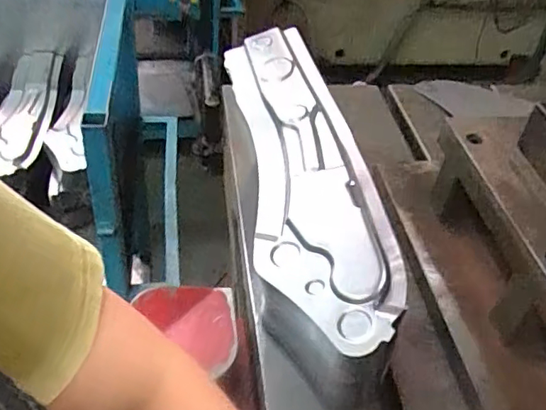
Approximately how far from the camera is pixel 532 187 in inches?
23.59

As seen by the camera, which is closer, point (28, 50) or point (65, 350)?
point (65, 350)

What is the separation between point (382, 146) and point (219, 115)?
0.302 metres

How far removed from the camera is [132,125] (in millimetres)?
1692

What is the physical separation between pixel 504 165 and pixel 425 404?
0.288 m

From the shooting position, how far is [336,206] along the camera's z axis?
558 millimetres

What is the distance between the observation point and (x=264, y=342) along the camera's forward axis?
0.620m

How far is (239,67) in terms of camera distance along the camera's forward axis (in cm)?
73.5

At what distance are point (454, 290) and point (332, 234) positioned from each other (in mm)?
210

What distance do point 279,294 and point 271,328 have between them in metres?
0.094

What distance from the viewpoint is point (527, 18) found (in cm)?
222.1

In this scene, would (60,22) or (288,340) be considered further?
(60,22)

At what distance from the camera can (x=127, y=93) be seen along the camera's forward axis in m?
1.636

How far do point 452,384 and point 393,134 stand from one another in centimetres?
49.9

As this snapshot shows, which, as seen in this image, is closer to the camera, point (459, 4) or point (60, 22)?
point (60, 22)

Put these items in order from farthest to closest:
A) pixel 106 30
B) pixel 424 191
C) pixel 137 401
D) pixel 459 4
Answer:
pixel 459 4 > pixel 106 30 > pixel 424 191 > pixel 137 401

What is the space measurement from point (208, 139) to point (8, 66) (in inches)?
27.02

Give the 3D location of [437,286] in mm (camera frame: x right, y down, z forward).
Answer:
(197, 97, 659)

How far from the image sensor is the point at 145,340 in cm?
33.3

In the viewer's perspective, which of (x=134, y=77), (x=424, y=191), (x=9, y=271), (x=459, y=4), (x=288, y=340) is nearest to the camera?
(x=9, y=271)

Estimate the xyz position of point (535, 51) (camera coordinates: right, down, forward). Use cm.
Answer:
(121.4, -71.1, 255.6)

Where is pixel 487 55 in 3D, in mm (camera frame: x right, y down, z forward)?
(1013, -705, 2604)

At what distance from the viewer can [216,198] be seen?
6.624 feet
